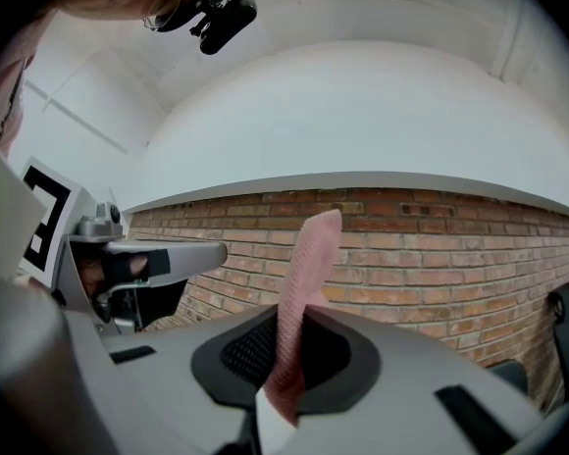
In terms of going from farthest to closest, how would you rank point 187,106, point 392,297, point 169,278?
point 187,106 > point 392,297 > point 169,278

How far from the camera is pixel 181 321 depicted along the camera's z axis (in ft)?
1.99

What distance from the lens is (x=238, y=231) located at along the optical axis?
634 millimetres

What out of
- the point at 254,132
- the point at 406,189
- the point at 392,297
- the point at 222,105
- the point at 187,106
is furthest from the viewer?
the point at 187,106

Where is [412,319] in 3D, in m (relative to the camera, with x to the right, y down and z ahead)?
(0.391, 0.281, 0.321)

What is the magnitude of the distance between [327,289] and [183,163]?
0.98m

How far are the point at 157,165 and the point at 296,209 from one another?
4.104 feet

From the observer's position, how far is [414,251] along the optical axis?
0.38 m

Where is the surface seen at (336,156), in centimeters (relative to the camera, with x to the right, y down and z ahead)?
(15.6, -21.8, 41.3)

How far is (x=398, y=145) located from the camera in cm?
35.4

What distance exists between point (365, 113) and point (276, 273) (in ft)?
2.24

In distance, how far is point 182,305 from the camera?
0.63 meters

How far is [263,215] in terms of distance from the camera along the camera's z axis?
0.61 m

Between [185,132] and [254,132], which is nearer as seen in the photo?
[254,132]

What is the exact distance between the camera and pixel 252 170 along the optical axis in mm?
511

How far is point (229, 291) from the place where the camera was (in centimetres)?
56.4

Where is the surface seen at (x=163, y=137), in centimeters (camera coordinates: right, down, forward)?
(-130.1, -96.4, 119.8)

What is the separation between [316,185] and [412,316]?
0.53 metres

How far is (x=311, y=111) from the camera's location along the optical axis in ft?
1.69

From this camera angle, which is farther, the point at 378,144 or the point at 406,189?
the point at 406,189

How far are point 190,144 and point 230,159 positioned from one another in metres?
0.50

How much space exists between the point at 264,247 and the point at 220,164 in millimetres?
410

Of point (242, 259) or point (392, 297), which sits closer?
point (392, 297)
